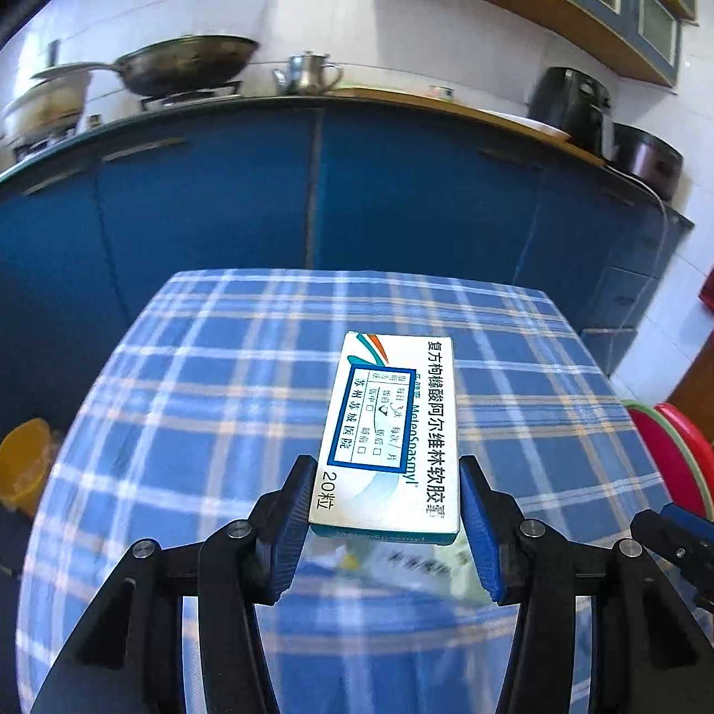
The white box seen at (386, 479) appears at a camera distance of 0.108 m.
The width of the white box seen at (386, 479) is 0.048 m.
